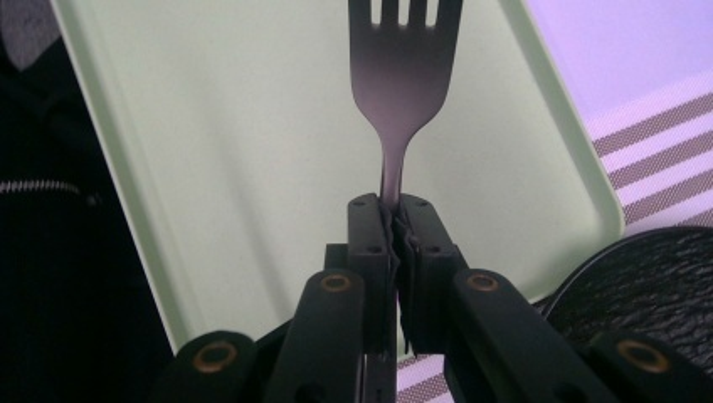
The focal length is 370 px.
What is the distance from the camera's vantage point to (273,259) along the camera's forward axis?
0.22 meters

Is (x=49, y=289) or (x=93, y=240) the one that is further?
(x=93, y=240)

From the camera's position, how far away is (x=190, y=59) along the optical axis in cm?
22.8

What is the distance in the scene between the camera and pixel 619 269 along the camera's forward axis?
20.5 centimetres

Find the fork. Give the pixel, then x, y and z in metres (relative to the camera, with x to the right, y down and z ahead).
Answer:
[404, 93], at (0.013, -0.029, 0.097)

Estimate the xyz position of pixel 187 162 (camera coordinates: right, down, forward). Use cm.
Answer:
(-10.2, -2.4, 22.1)

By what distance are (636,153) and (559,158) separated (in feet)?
0.17

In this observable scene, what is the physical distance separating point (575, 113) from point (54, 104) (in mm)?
358

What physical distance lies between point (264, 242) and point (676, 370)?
193 millimetres

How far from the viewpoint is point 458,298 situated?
6.9 centimetres

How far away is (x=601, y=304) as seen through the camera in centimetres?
20.5

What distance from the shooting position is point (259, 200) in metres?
0.22

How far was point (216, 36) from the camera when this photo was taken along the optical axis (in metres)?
0.23

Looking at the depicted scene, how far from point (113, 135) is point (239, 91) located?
0.256 feet

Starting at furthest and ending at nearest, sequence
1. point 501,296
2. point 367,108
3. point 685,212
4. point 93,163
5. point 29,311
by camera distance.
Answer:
point 93,163, point 685,212, point 29,311, point 367,108, point 501,296

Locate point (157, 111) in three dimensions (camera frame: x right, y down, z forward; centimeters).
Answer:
(-12.2, -5.5, 22.3)

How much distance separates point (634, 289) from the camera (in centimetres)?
20.8
